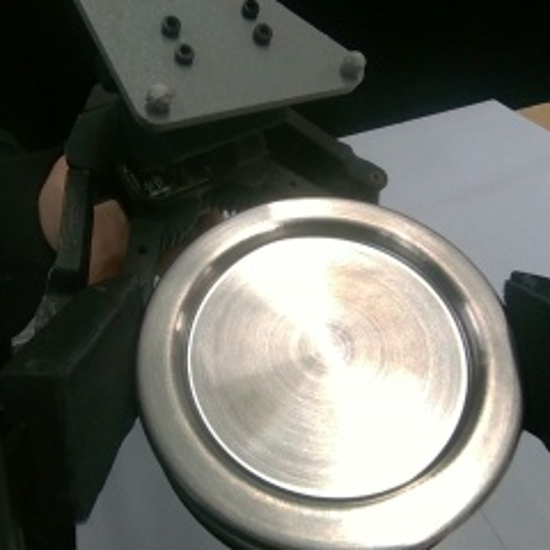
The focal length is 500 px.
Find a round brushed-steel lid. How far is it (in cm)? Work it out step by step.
Pixel: (328, 386)
Endpoints: (138, 373), (514, 373)
Size in pixels = 514 - 138 = 376 px
Real size ≈ 5.8 cm
Distance from the camera = focal length · real size / size in pixels = 500 · 5.8 / 376 = 7.7 cm
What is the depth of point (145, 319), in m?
0.08
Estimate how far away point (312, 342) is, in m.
0.08
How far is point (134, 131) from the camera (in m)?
0.14
